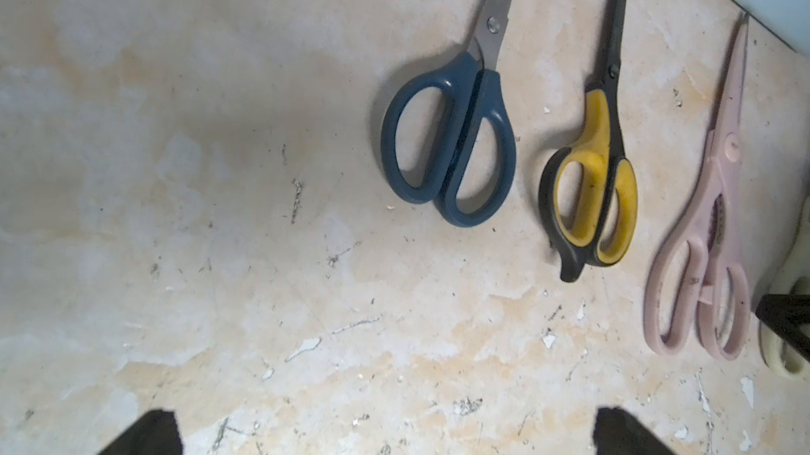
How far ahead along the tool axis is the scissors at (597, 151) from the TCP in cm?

13.9

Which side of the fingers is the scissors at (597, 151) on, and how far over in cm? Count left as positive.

-9.9

